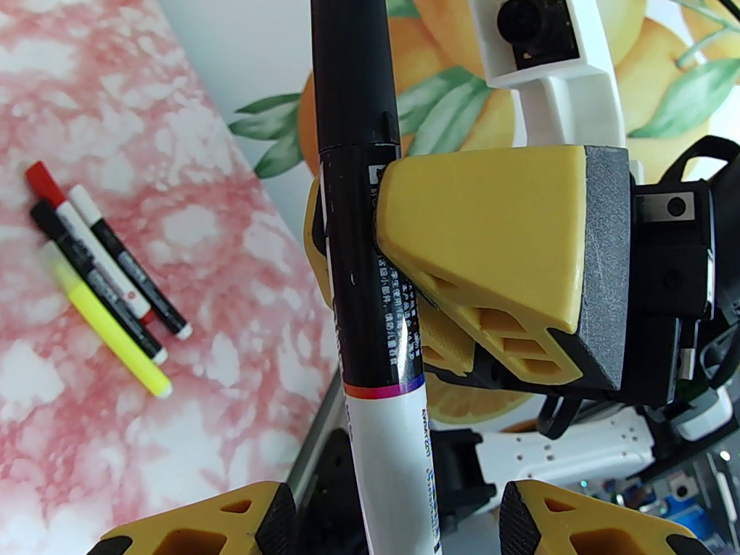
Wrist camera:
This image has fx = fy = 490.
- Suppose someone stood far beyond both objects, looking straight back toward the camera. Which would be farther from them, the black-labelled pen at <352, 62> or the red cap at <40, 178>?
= the black-labelled pen
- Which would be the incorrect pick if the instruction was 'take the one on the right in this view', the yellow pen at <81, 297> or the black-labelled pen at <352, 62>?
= the yellow pen
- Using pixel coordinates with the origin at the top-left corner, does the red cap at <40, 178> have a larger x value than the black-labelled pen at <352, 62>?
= no
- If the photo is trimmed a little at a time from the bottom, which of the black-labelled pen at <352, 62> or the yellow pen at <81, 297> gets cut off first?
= the yellow pen
